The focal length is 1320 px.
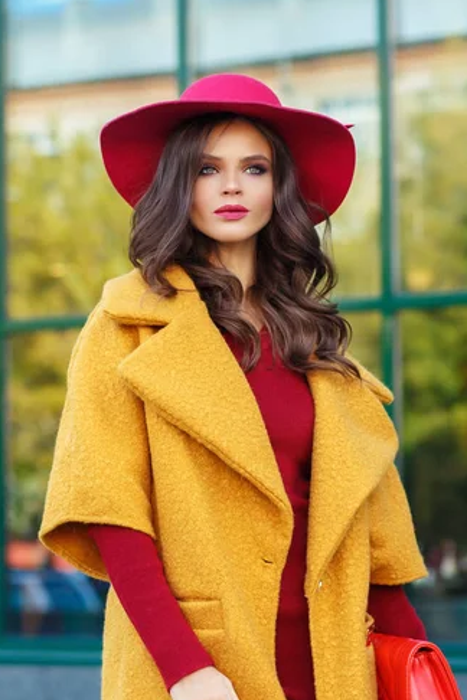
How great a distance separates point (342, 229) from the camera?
17.7ft

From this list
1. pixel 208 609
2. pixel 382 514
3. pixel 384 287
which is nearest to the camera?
pixel 208 609

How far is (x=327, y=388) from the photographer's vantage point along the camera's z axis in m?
2.66

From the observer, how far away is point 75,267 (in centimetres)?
579

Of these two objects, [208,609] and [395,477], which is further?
[395,477]

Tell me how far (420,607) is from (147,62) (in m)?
2.57

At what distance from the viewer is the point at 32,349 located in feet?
18.9

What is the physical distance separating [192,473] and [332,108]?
331 centimetres

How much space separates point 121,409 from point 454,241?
3.13 metres

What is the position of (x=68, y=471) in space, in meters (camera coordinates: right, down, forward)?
(-0.30, 0.22, 2.36)

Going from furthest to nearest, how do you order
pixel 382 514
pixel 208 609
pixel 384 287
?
pixel 384 287
pixel 382 514
pixel 208 609

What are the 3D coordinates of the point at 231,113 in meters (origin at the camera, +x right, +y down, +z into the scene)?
(0.00, -0.47, 2.64)

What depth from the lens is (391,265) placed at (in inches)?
206

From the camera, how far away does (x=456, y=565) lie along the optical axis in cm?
528

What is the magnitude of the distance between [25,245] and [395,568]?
344cm

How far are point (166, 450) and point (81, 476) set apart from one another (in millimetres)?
160

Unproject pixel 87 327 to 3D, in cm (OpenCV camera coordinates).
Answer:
(-28, -4, 249)

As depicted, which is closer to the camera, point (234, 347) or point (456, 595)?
point (234, 347)

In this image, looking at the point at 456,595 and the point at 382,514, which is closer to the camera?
the point at 382,514

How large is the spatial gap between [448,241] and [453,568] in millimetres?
1311

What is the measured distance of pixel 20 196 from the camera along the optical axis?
19.2 feet

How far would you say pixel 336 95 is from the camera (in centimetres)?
540

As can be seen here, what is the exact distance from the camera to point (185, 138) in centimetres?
262
